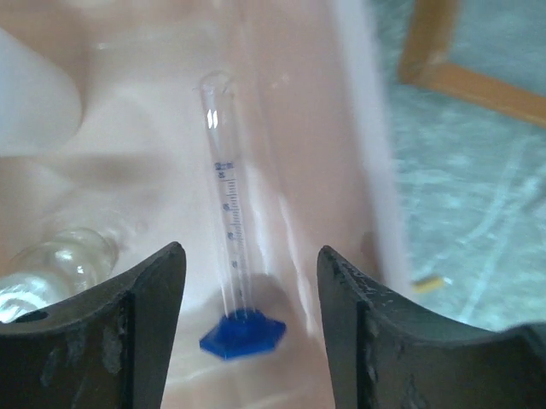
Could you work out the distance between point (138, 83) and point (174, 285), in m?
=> 0.156
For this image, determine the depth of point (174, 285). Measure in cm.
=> 12.7
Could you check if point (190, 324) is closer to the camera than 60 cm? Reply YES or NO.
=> YES.
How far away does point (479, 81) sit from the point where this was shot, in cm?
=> 26.4
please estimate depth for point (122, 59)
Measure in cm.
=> 22.6
